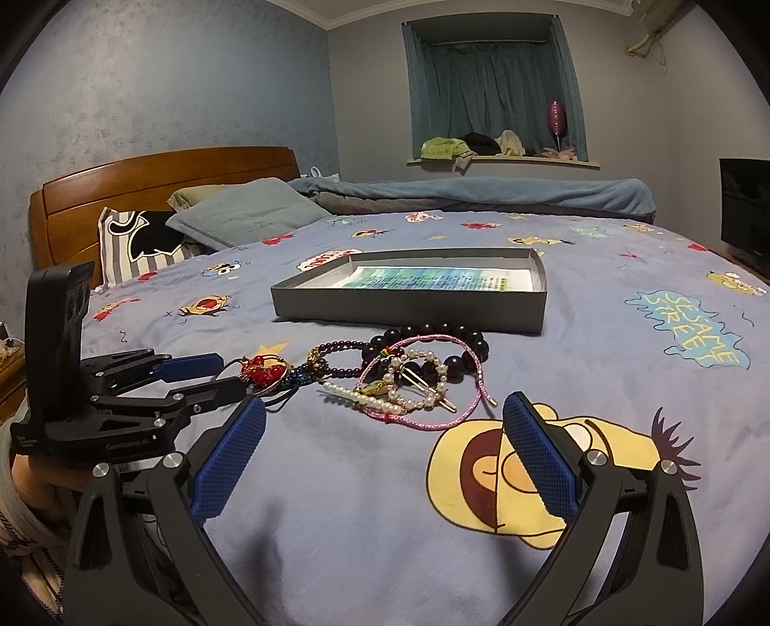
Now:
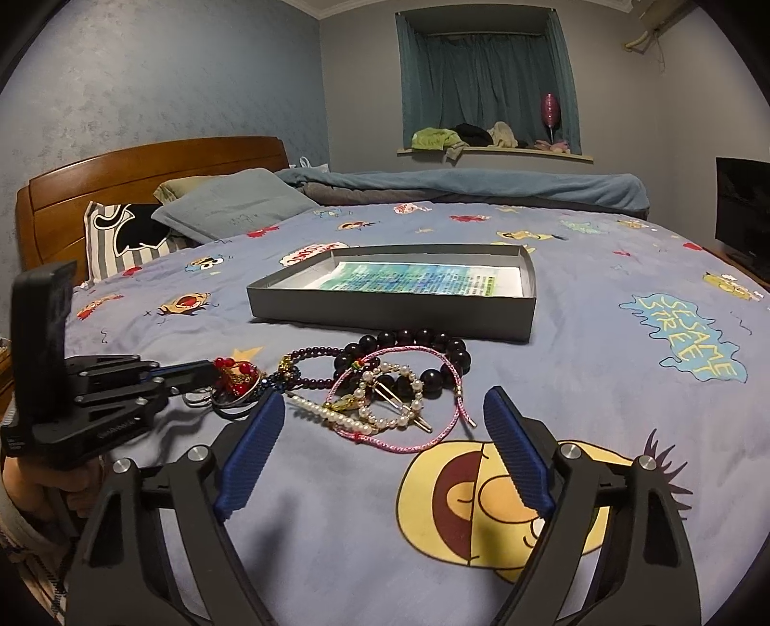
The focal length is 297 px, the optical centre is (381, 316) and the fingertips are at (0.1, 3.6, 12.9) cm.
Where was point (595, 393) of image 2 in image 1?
[604, 378]
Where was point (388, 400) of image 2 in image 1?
[415, 384]
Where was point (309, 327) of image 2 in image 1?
[332, 324]
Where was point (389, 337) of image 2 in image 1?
[411, 331]
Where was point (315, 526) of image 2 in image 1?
[348, 500]
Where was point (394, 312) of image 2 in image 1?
[414, 309]
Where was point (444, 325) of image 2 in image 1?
[461, 320]
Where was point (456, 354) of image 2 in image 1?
[475, 343]
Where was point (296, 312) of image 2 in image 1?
[319, 311]
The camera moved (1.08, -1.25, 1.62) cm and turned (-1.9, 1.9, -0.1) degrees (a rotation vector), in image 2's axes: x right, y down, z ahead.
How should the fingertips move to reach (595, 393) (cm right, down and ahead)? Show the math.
Same point in image 1: (604, 378)
Lens distortion: too large to triangulate
Depth by eye ≈ 14.7 cm
Right of the camera ≈ 13.6 cm
Down from the camera ≈ 4.9 cm
Offset = (right, down, depth) - fingertips = (13.6, 4.9, 14.7) - (0.1, 3.6, 12.9) = (13.5, 1.3, 1.8) cm
Between the fingers? no
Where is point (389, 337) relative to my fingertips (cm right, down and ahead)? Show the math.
Same point in image 1: (411, 331)
Lens distortion: small
With the camera's turn undone = (411, 331) rotated by (1.9, -1.9, 0.1) degrees = (401, 321)
Disparity in y = 321 - 337 = -16 px
Pixels from centre = 321 - 316 = 5 px
Depth = (focal length × move down - pixels from centre × move ahead) / disparity = (297 × (-1.25) - 5 × 1.62) / (-16) = (-371.25 - 8.1) / (-16) = -379.35 / (-16) = 23.7 cm
Right of the camera = (x - centre x) × depth / focal length = (389 - 381) × 23.7 / 297 = 0.6 cm
Down from the camera = (y - centre y) × depth / focal length = (337 - 316) × 23.7 / 297 = 1.7 cm
Offset = (right, down, depth) - fingertips = (0.6, 1.7, 23.7) - (0.1, 3.6, 12.9) = (0.5, -1.9, 10.8) cm
Between the fingers? no
